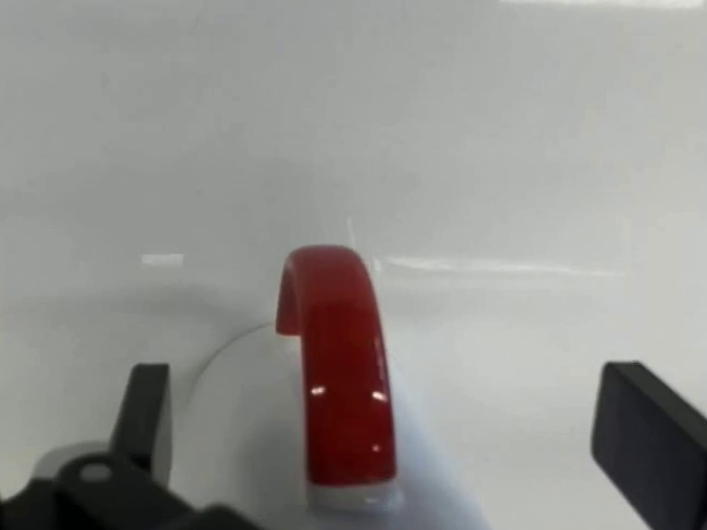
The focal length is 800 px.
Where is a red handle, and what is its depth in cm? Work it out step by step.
Position in the image: (330, 313)
Opposite edges: (303, 371), (384, 357)
Span in pixels = sqrt((384 - 303)^2 + (371 - 357)^2) = 82 px
True span: about 1.6 cm
Distance = focal length * true span / span in pixels = 800 * 1.6 / 82 = 15.6 cm
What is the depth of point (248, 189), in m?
0.228
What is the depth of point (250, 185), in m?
0.227
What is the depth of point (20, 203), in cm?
22.8
